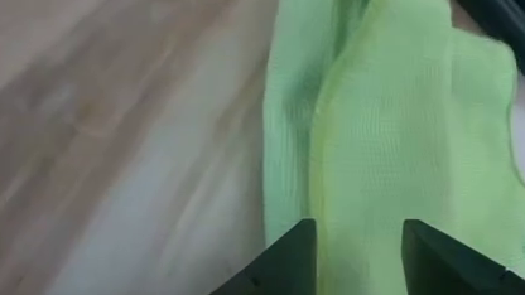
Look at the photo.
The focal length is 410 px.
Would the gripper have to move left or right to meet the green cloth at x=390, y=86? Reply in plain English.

Going by the photo, right.

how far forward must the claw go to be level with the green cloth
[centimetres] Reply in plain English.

4.5 centimetres in the pointing direction.

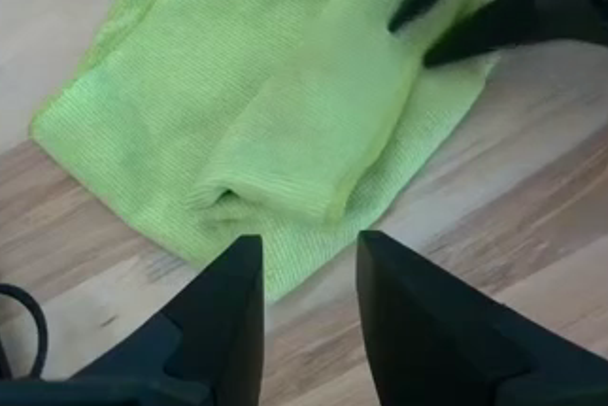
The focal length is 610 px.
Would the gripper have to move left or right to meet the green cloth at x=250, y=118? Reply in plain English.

Going by the photo, left.

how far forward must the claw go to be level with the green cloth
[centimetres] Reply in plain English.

15.1 centimetres in the pointing direction.

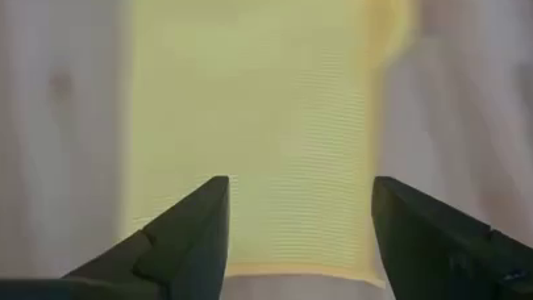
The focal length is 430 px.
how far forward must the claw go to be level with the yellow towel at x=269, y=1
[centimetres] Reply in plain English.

13.9 centimetres in the pointing direction.

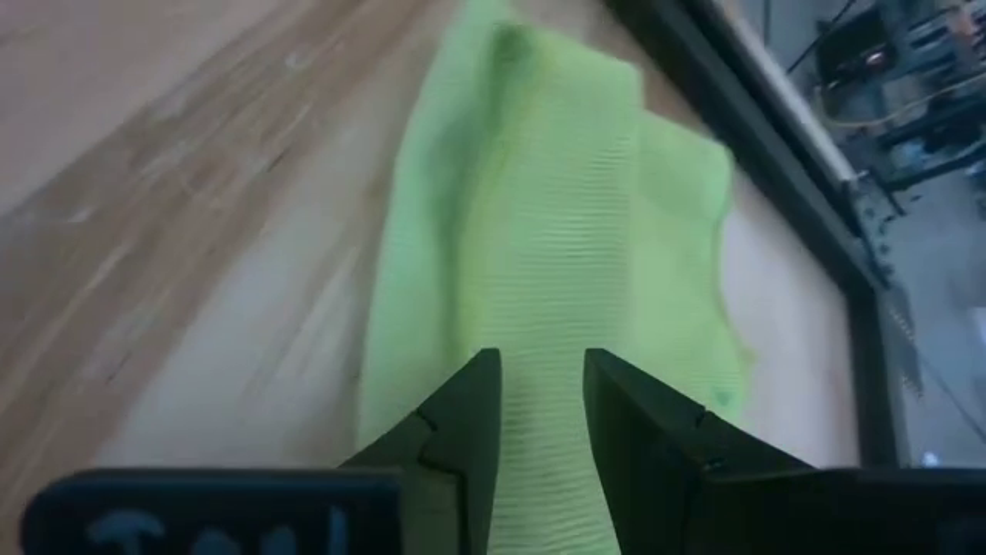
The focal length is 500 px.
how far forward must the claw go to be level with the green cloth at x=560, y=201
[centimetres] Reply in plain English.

3.7 centimetres in the pointing direction.

